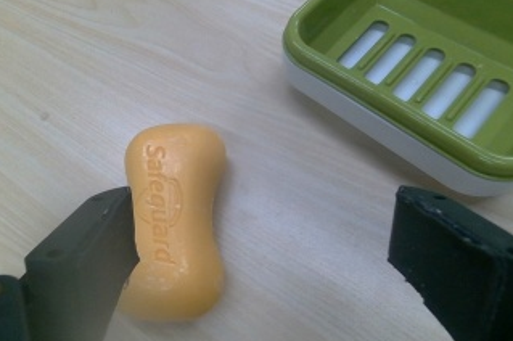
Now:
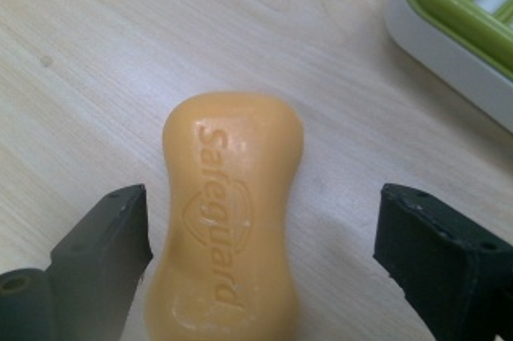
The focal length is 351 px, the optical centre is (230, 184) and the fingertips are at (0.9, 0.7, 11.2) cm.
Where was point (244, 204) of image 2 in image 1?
[176, 194]
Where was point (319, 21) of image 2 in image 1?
[242, 76]
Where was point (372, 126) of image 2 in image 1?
[281, 144]
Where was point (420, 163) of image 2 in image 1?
[317, 167]
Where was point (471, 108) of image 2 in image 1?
[352, 128]
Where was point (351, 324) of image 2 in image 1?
[271, 289]
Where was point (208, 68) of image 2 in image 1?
[162, 113]
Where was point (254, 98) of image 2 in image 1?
[187, 126]
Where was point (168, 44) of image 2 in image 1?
[133, 98]
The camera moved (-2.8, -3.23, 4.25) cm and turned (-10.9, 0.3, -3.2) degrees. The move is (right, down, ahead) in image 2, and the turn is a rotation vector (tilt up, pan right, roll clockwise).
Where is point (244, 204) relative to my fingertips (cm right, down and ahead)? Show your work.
Same point in image 1: (176, 194)
Lens distortion: small
Without the rotation = (176, 194) rotated by (10.9, -0.3, 3.2) degrees = (175, 124)
Parallax in y = 124 - 204 = -80 px
Pixels from centre = 124 - 184 = -60 px
Depth = (focal length * move down - pixels from centre * move ahead) / parallax = (351 * (-3.23) - (-60) * 4.25) / (-80) = (-1133.73 - (-255)) / (-80) = -878.73 / (-80) = 11.0 cm
Right of the camera = (x - centre x) * depth / focal length = (244 - 230) * 11.0 / 351 = 0.4 cm
Down from the camera = (y - centre y) * depth / focal length = (204 - 184) * 11.0 / 351 = 0.6 cm
From the fingertips = (right, down, depth) - fingertips = (0.4, 0.6, 11.0) - (0.9, 0.7, 11.2) = (-0.5, -0.1, -0.2) cm
Would the fingertips close on that exact spot? yes
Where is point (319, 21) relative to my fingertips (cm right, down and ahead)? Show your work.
Same point in image 1: (242, 76)
Lens distortion: small
Without the rotation = (242, 76) rotated by (10.9, -0.3, 3.2) degrees = (250, -2)
Parallax in x = 250 - 319 = -69 px
Pixels from centre = 250 - 230 = 20 px
Depth = (focal length * move right - pixels from centre * move ahead) / parallax = (351 * (-2.8) - 20 * 4.25) / (-69) = (-982.8 - 85) / (-69) = -1067.8 / (-69) = 15.5 cm
Right of the camera = (x - centre x) * depth / focal length = (319 - 230) * 15.5 / 351 = 3.9 cm
Down from the camera = (y - centre y) * depth / focal length = (21 - 184) * 15.5 / 351 = -7.2 cm
From the fingertips = (right, down, depth) - fingertips = (3.9, -7.2, 15.5) - (0.9, 0.7, 11.2) = (3.0, -7.9, 4.3) cm
Would the fingertips close on that exact spot? no
